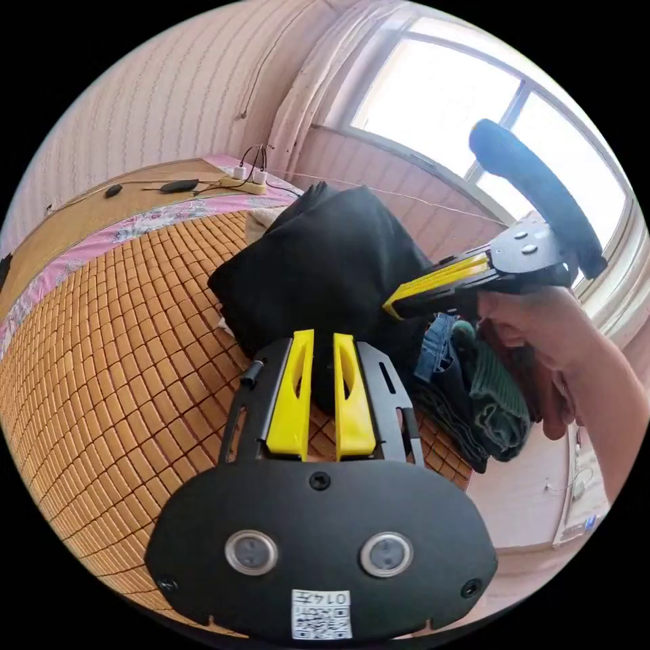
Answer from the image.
The depth of the point at (373, 472) is 47 mm.
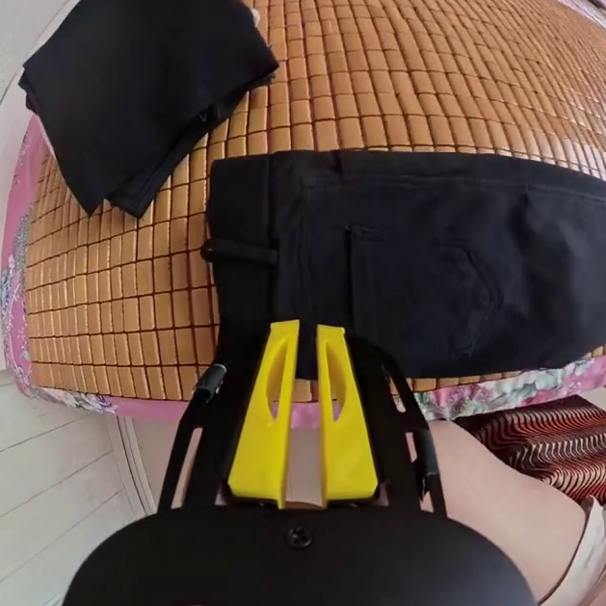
The depth of the point at (466, 312) is 219 mm.
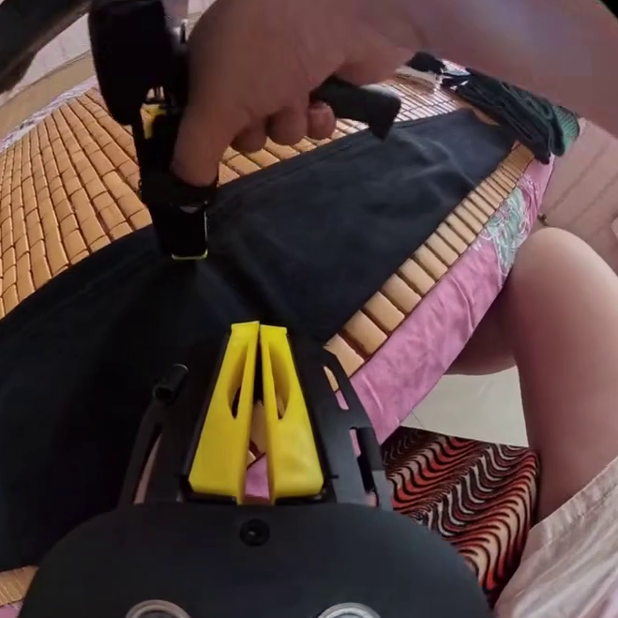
The depth of the point at (302, 249) is 218 mm.
